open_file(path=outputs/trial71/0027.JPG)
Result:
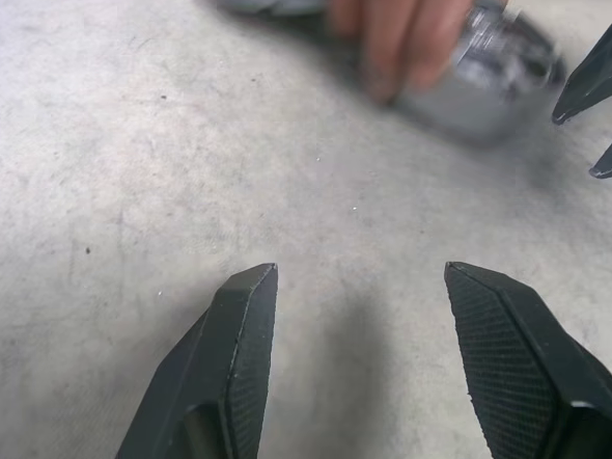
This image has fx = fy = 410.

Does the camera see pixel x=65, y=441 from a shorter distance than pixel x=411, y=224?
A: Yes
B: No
A
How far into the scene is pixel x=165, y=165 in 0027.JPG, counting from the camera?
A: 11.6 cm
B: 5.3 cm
A
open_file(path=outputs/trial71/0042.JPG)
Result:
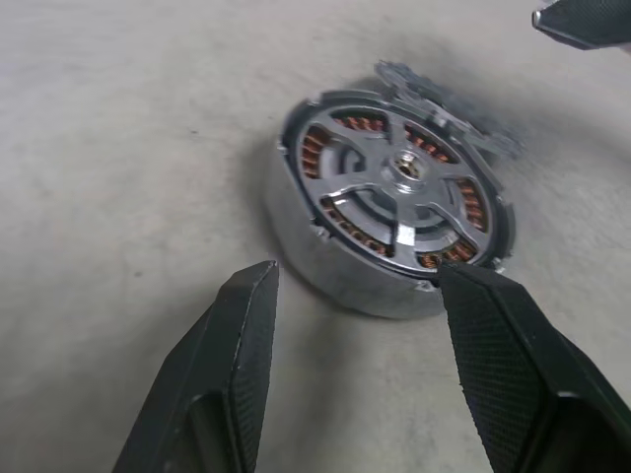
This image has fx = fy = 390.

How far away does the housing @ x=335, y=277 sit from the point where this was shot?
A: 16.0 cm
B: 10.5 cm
B
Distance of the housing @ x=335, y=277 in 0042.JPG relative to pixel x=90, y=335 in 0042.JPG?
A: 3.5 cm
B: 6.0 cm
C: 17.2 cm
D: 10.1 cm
B
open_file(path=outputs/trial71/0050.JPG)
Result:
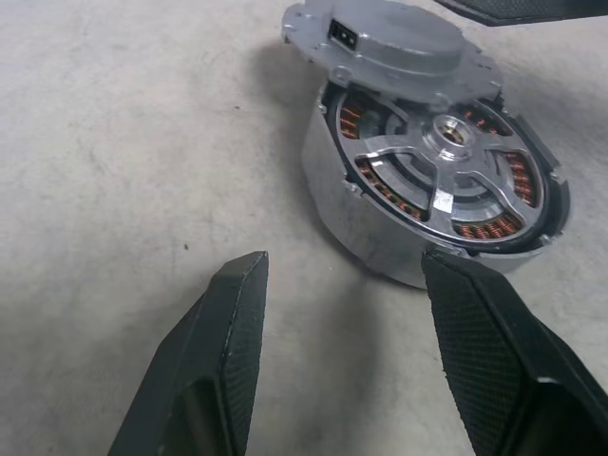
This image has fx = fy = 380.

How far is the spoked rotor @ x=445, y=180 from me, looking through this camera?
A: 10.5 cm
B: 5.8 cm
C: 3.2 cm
A
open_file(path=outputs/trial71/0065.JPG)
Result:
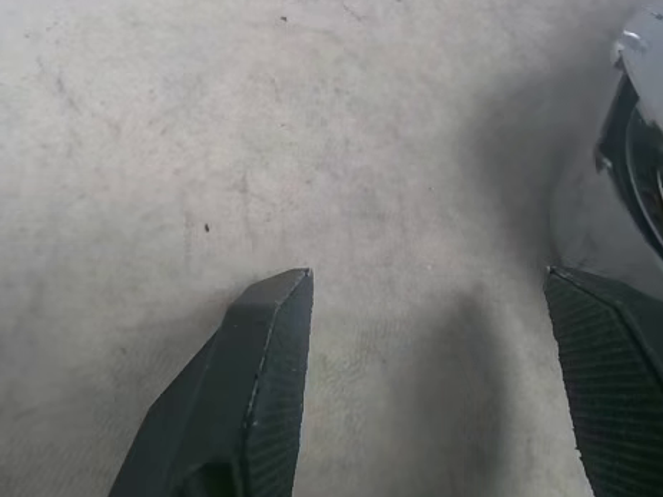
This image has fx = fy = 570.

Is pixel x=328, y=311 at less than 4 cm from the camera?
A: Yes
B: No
B
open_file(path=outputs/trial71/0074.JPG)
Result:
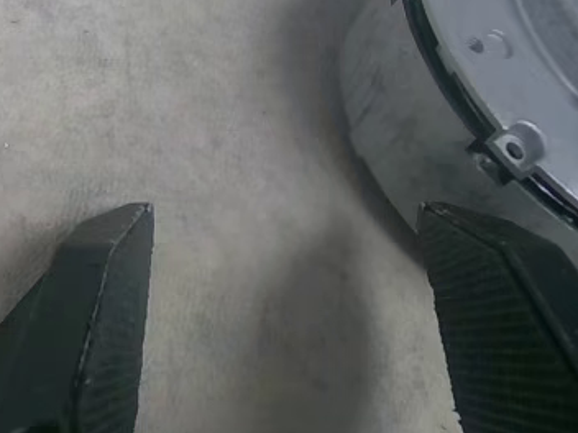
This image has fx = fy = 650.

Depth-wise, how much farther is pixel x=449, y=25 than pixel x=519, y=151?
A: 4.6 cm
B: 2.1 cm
B
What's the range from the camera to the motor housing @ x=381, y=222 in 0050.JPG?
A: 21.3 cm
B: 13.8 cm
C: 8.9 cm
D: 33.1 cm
C
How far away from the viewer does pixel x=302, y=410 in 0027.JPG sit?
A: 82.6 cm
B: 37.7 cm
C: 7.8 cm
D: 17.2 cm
C
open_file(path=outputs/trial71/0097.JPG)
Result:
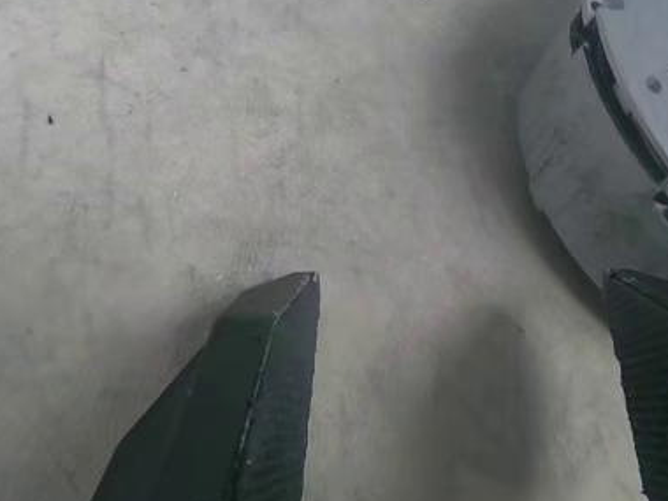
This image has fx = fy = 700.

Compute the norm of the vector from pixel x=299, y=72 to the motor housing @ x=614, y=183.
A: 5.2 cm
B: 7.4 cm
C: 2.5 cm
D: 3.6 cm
A
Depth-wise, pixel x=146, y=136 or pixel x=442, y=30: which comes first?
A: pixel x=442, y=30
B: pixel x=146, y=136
B
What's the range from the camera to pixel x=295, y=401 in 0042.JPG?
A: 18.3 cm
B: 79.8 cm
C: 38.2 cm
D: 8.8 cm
D
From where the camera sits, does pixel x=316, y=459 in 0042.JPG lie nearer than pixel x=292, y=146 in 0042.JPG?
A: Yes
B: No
A
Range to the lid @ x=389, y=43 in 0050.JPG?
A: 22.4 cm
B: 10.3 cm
B
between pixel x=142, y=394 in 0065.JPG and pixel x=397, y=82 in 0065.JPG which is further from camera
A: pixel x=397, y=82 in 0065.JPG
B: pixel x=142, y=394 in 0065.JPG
A
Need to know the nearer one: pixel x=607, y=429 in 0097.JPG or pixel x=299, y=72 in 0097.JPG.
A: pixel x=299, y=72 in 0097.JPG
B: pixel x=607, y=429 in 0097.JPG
B
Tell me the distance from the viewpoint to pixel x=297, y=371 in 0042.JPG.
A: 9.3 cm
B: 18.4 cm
A
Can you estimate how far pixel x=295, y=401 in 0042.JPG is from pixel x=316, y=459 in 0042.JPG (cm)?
1.3 cm
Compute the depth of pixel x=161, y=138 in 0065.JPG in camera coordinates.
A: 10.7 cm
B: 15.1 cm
A
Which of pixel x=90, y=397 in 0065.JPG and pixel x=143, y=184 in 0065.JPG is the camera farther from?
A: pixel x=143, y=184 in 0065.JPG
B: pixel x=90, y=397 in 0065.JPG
A
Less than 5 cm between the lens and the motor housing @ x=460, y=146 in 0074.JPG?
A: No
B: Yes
A
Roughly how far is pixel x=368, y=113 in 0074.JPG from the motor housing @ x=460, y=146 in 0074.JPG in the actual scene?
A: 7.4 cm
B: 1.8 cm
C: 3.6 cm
B
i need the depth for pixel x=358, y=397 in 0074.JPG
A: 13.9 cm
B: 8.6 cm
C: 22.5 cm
B
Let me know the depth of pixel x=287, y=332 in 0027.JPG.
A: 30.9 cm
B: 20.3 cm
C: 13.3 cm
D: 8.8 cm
D
